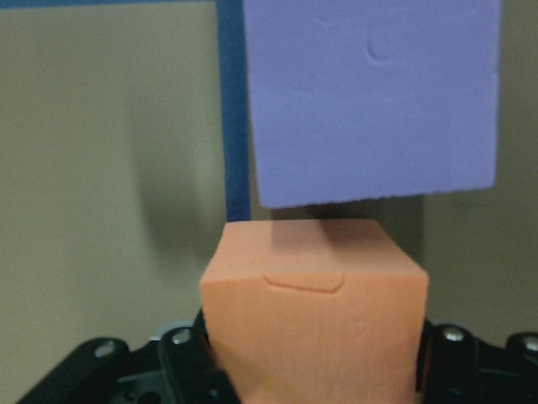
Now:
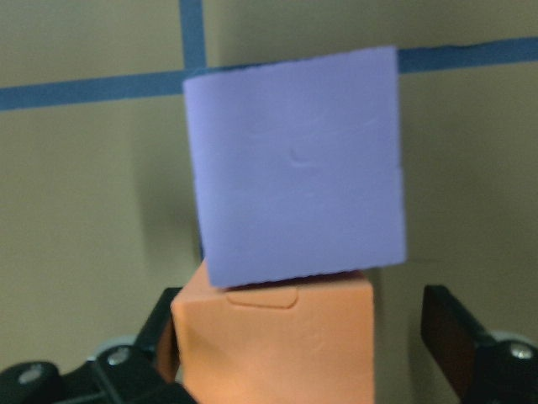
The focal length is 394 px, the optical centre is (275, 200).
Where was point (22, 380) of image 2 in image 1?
on the gripper
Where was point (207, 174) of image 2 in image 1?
[265, 69]
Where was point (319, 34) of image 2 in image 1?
out of view
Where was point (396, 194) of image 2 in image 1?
[489, 104]
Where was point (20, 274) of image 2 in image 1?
[18, 205]
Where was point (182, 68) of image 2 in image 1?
out of view
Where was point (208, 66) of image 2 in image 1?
out of view
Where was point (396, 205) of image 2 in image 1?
[487, 118]
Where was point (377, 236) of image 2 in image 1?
[462, 153]
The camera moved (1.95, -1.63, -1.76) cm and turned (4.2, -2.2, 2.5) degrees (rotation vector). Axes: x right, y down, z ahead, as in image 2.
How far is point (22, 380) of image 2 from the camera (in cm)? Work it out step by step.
In image 1: it moves with the camera, so can't triangulate
Depth by eye ≈ 9.0 cm
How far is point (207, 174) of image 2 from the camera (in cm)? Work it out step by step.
In image 1: (265, 69)
Lens distortion: small
Without the rotation = (265, 69) rotated by (-4.2, 2.2, -2.5) degrees = (275, 101)
Parallax in y = 101 - 174 = -73 px
Pixels from centre = 101 - 200 = -99 px
Depth = (focal length × move down - pixels from centre × move ahead) / parallax = (394 × (-1.63) - (-99) × (-1.76)) / (-73) = (-642.22 - 174.24) / (-73) = -816.46 / (-73) = 11.2 cm
